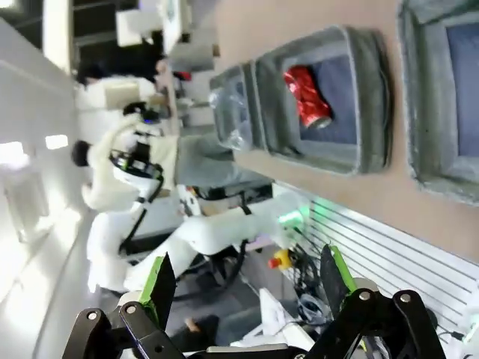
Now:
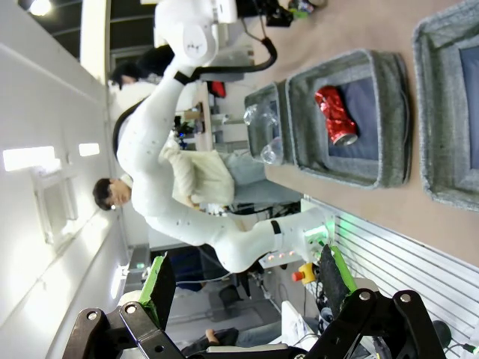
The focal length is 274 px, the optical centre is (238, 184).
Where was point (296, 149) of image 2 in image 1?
[265, 134]
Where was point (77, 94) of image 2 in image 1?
[42, 86]
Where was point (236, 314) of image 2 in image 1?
[214, 300]
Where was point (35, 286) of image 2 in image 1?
[14, 288]
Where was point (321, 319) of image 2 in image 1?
[300, 305]
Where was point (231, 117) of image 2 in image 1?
[197, 100]
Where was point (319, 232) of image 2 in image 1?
[294, 218]
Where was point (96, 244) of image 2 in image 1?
[70, 238]
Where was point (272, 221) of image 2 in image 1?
[245, 208]
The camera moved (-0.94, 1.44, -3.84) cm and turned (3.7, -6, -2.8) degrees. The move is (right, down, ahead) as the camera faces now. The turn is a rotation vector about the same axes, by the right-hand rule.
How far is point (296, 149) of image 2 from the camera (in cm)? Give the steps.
In image 1: (265, 134)
Lens distortion: small
With the camera's turn undone = (265, 134) rotated by (-3.7, 6, 2.8) degrees = (296, 154)
Disparity in y = 154 - 149 = 5 px, too small to triangulate
Depth ~ 62.1 cm
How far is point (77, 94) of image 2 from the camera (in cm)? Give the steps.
In image 1: (42, 86)
Lens distortion: too large to triangulate
Depth ~ 355.1 cm
